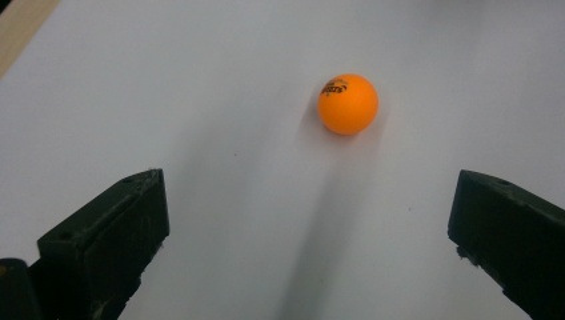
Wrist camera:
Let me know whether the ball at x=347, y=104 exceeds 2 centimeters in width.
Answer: yep
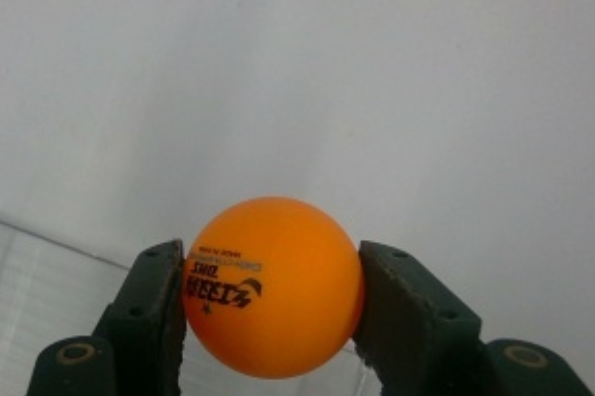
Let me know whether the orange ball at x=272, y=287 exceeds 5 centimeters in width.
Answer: nope
